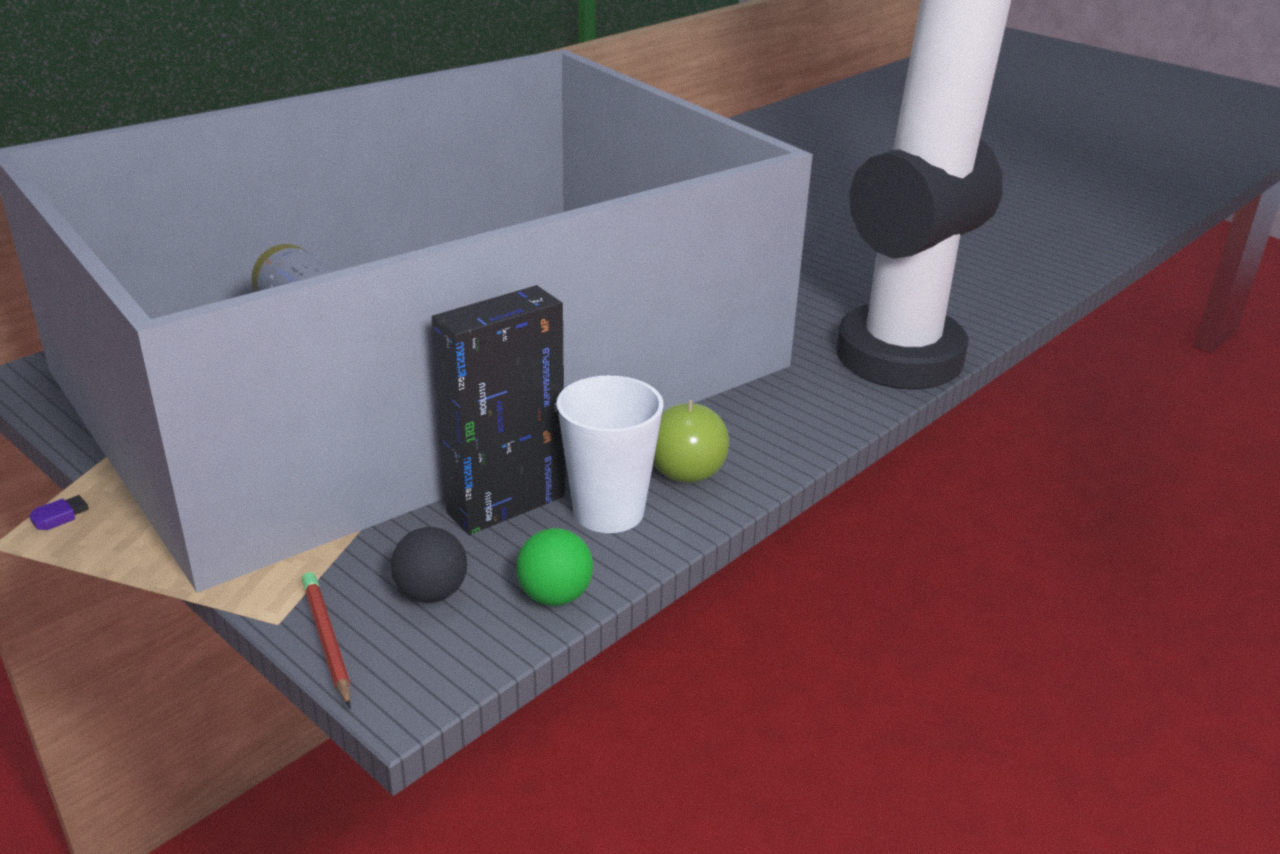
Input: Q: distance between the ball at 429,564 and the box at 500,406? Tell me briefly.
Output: About 0.136m, straight-line.
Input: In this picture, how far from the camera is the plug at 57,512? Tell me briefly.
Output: Maybe 0.959m.
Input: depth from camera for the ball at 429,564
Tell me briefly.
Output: Its depth is about 0.863m.
